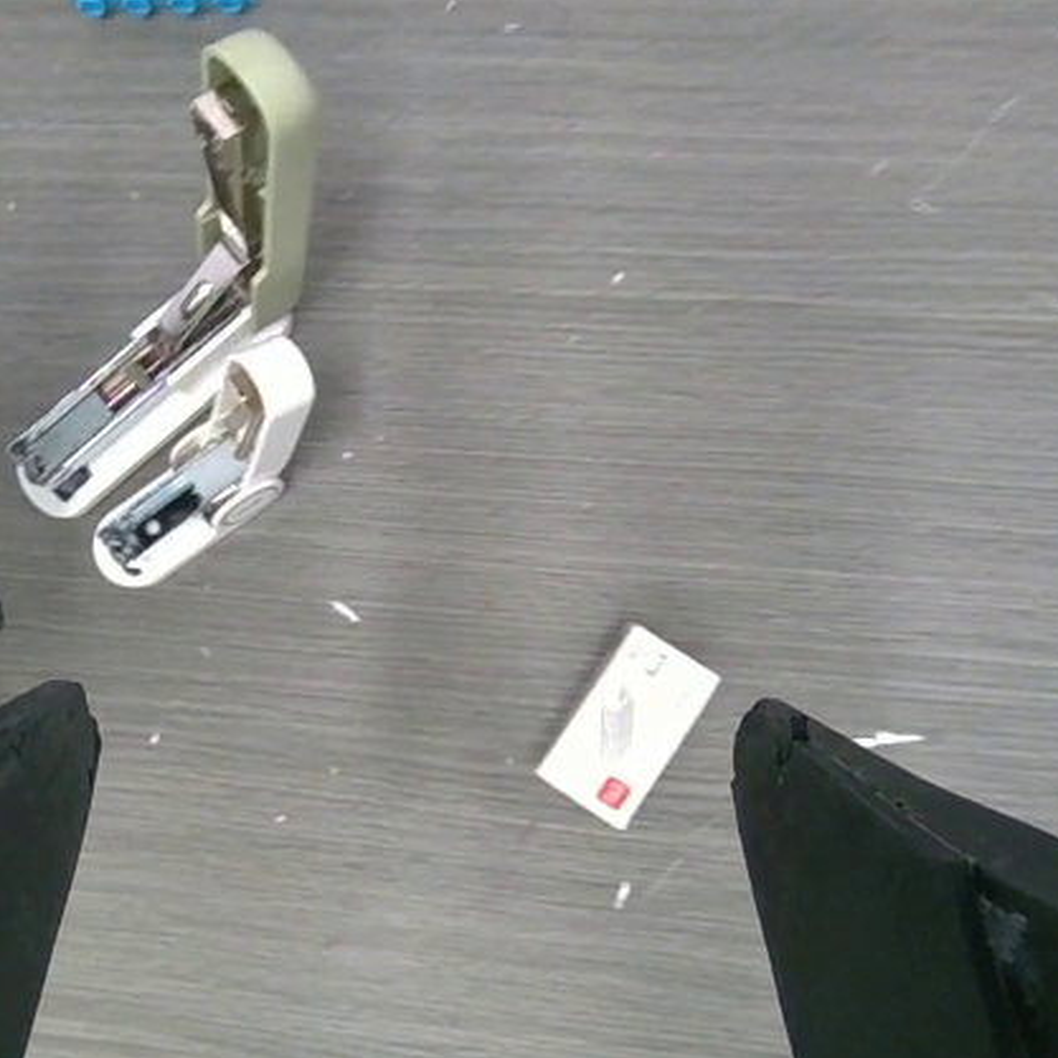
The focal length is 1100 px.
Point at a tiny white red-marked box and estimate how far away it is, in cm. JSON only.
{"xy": [630, 724], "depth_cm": 32.3}
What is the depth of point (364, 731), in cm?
35.3
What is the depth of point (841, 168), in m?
0.338
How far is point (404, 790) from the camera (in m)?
0.351
